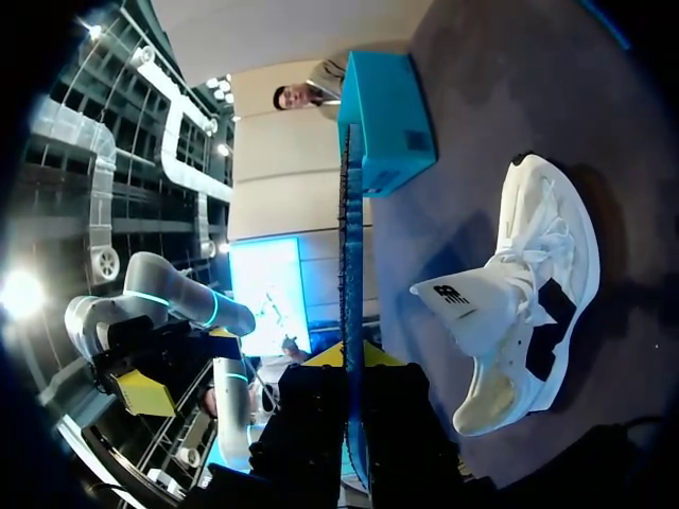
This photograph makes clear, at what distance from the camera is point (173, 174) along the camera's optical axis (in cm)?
323.5

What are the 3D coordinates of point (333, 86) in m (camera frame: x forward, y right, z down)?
(1.082, -0.131, -1.092)

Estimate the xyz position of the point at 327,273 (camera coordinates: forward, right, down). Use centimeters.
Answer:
(203.5, -24.9, 11.2)

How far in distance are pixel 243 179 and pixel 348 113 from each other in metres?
1.843

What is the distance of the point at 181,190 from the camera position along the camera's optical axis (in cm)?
389.5

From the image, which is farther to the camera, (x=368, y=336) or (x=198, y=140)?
(x=198, y=140)

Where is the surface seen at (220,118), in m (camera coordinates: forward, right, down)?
(4.446, -3.748, -3.979)

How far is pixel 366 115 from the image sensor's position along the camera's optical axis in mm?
350

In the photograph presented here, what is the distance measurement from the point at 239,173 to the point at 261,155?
303 mm

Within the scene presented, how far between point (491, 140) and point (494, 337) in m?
0.259

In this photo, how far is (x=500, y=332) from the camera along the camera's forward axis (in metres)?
0.124

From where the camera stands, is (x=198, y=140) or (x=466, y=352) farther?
(x=198, y=140)

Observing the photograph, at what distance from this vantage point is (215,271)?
5.511 metres

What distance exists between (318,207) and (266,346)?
138.5 centimetres

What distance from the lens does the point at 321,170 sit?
7.002 feet

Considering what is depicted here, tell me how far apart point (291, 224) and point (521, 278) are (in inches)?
79.79

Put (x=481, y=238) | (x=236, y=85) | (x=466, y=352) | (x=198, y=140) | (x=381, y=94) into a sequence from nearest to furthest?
(x=466, y=352) → (x=481, y=238) → (x=381, y=94) → (x=236, y=85) → (x=198, y=140)

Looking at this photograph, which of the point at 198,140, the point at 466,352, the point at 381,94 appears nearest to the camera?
the point at 466,352

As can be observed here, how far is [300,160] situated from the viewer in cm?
208.5

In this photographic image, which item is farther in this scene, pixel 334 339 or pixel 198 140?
pixel 198 140

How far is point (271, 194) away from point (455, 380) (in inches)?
84.61

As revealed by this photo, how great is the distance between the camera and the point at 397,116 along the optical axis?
360mm

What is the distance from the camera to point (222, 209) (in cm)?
543.1
